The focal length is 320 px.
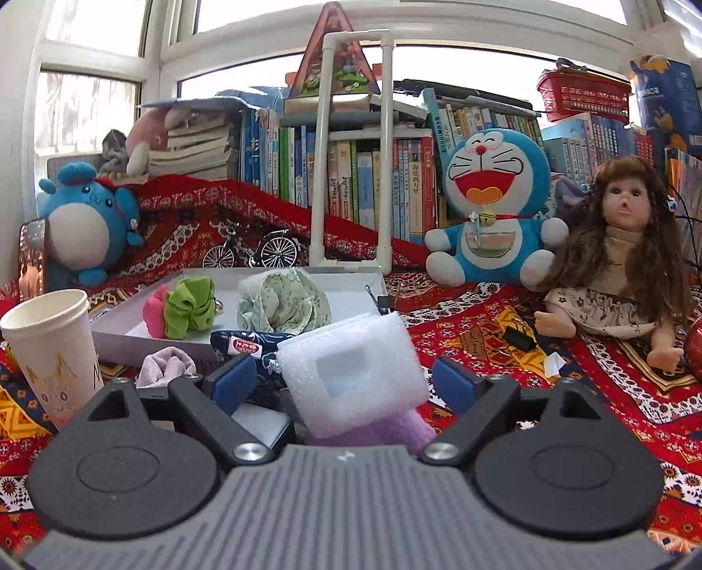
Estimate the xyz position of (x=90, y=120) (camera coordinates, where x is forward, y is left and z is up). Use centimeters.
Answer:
(55.1, 63.9, 39.6)

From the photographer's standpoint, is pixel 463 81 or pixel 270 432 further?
pixel 463 81

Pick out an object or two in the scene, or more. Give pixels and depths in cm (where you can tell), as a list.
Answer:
- pale floral scrunchie (283, 305): 28.5 cm
- paper cup (48, 351)
- white foam pouch (351, 373): 12.9 cm

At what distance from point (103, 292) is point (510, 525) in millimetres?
620

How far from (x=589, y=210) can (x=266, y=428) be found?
0.41 metres

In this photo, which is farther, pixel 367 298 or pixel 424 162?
pixel 424 162

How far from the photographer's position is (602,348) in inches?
10.22

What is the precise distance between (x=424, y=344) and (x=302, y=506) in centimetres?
27.4

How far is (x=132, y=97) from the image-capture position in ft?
2.22

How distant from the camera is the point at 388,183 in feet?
1.65

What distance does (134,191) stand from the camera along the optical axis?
0.53m

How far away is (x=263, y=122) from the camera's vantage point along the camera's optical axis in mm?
525

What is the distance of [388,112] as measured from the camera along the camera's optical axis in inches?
19.33

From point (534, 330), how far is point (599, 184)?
0.20 meters

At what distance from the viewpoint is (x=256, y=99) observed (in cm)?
68.3

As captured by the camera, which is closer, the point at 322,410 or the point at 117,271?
the point at 322,410

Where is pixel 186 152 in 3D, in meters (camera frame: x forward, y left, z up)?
(0.527, 0.301, 0.238)

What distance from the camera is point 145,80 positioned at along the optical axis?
0.68m
